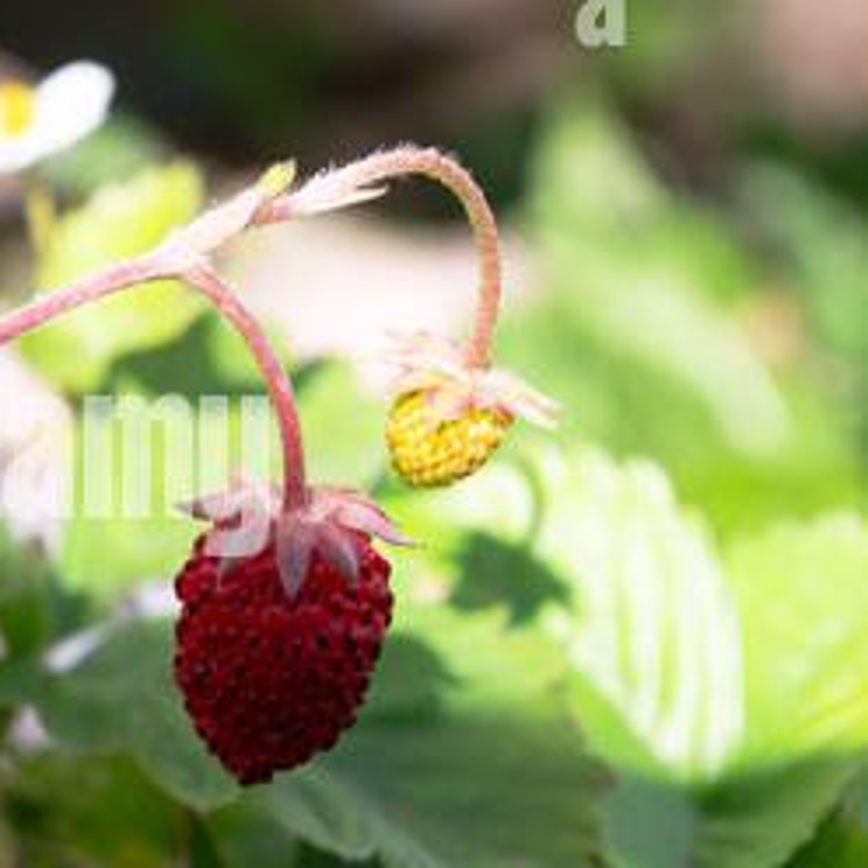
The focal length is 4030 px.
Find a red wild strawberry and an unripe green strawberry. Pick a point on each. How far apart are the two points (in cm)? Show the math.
Red wild strawberry: pixel (281, 624), depth ≈ 21.6 cm
Unripe green strawberry: pixel (442, 439), depth ≈ 22.4 cm
Difference in the image plane ≈ 1.4 cm
Depth difference = 22.4 - 21.6 = 0.8 cm
Total distance = sqrt(difference in the image plane^2 + depth difference^2) = sqrt(1.4^2 + 0.8^2) = 1.6 cm
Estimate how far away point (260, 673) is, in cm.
21.5
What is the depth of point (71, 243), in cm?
30.9
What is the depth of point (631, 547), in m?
0.28
